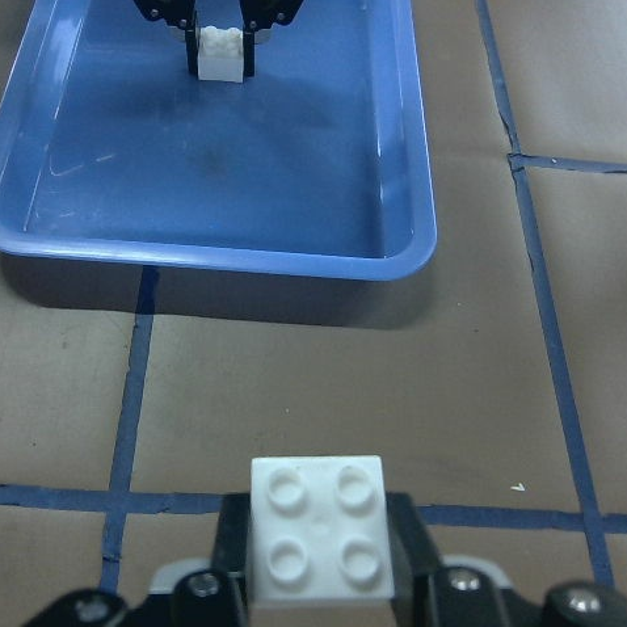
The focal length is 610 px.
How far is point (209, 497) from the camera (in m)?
0.300
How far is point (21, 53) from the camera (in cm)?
40.1
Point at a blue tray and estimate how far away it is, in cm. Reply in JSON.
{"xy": [290, 171], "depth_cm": 40.4}
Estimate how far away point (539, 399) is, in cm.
33.8
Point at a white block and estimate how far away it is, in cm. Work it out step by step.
Location: (319, 525)
Opposite edges: (251, 532), (387, 529)
Size in pixels = sqrt((387 - 251)^2 + (532 - 529)^2) = 136 px
Actual size ≈ 3.1 cm
Depth = focal length * actual size / size in pixels = 610 * 3.1 / 136 = 13.9 cm
